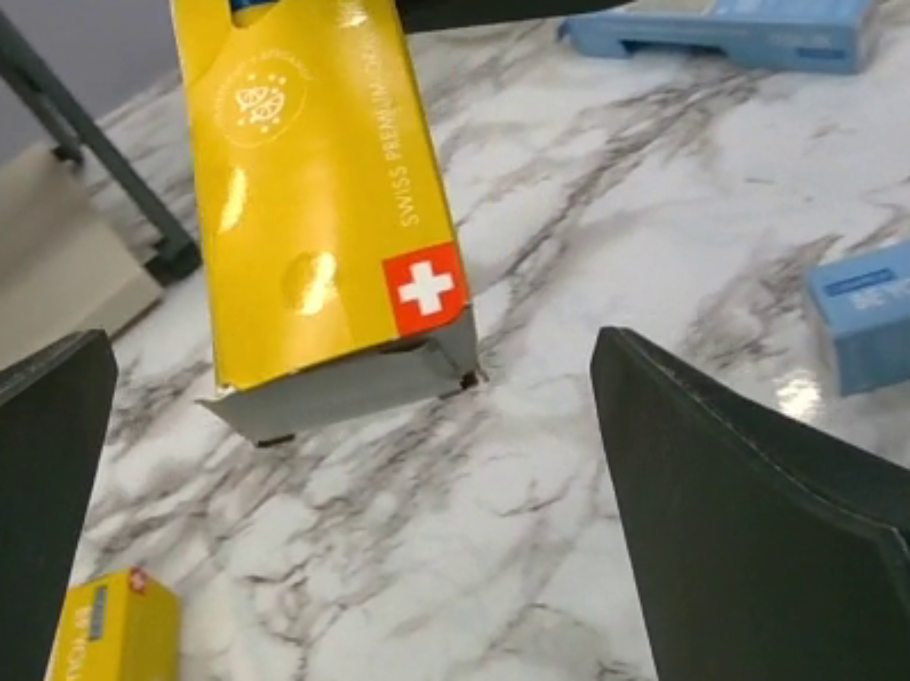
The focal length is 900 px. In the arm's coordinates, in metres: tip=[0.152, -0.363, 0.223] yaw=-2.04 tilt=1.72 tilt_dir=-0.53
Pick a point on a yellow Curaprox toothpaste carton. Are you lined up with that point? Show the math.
Yellow Curaprox toothpaste carton: pixel (339, 293)
Where the gripper would land, going straight down: (345, 349)
Error right in the image ≈ 0.012 m
Error up in the image ≈ -0.019 m, after correcting for the viewing angle (in raw pixels, the point is above the landing spot)
Image right, in the arm's axes = (cos(yaw), sin(yaw)) = (cos(-2.04), sin(-2.04)) = (-0.452, -0.892)
Image up, in the arm's axes = (-sin(yaw), cos(yaw)) = (0.892, -0.452)
Move = error right × image right + error up × image up = 0.012 × (-0.452, -0.892) + (-0.019) × (0.892, -0.452) = (-0.022, -0.002) m
Target = tip + move = (0.152, -0.363) + (-0.022, -0.002) = (0.130, -0.365) m
Distance to move = √((-0.022)² + (-0.002)²) = 0.022 m
Lined up (within 0.02 m)? 0.022 ≥ 0.02, so no
